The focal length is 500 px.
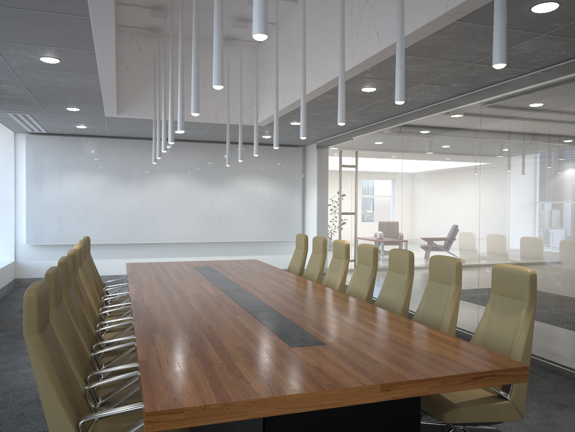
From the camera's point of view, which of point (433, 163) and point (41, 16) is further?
point (433, 163)

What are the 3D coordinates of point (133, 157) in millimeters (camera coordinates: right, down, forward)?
(-3670, -1402, 11899)

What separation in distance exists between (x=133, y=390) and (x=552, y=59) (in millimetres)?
5324

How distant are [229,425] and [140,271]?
372cm

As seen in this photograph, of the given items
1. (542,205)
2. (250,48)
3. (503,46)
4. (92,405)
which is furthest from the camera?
(250,48)

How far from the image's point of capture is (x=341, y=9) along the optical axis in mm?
4534

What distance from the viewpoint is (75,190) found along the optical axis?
11.5 metres

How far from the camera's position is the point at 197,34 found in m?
4.11

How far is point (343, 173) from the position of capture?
36.4 ft

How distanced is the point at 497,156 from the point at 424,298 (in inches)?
105

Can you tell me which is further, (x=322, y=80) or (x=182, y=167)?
(x=182, y=167)

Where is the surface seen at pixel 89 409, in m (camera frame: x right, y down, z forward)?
(-1.31, 1.27, 3.28)

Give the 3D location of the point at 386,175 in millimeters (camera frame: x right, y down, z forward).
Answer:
(1843, -751, 9313)

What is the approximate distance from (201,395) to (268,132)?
8829 mm

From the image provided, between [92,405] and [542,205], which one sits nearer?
[92,405]

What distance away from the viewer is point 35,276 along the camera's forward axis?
11.5m

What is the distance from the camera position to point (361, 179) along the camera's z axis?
404 inches

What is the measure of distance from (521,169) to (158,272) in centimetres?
513

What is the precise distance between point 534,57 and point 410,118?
3179 mm

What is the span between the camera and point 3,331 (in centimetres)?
740

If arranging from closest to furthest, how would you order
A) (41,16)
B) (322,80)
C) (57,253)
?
(41,16)
(322,80)
(57,253)

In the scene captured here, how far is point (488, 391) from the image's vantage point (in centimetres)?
399

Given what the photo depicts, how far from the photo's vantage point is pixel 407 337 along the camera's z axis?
3.74 meters
